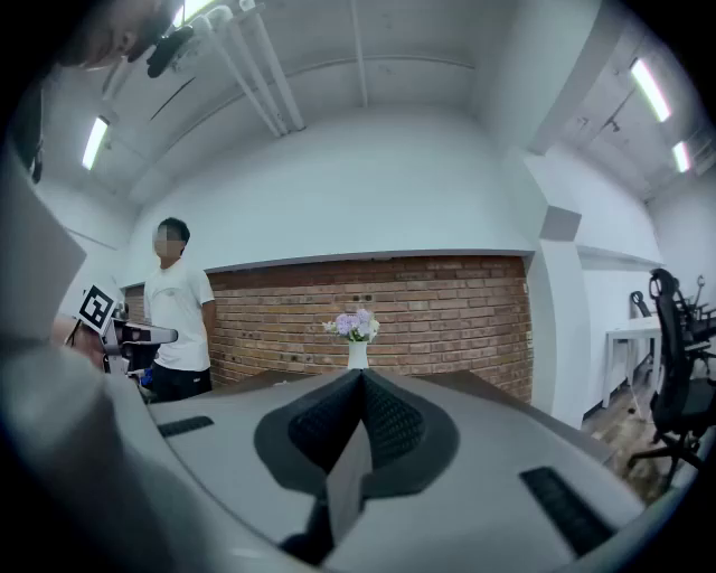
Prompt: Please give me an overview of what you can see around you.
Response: I'm looking through a wide-angle lens at a room with a high white ceiling and a wall that is partly white and partly brick. My gripper points towards some pale flowers in a white container, and a person in a white top stands to the left. On the right there are black office chairs beside a white table.

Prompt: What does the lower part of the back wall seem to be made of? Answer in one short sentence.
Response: It seems to be made of reddish-brown brick.

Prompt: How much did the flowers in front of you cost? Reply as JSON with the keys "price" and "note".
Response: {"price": null, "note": "The price of the flowers can't be told from the photo."}

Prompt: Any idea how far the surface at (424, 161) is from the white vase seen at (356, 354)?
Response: Around 122.9cm.

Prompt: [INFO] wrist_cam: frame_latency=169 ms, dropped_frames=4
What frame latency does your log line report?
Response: The log line reports a frame latency of 169 ms.

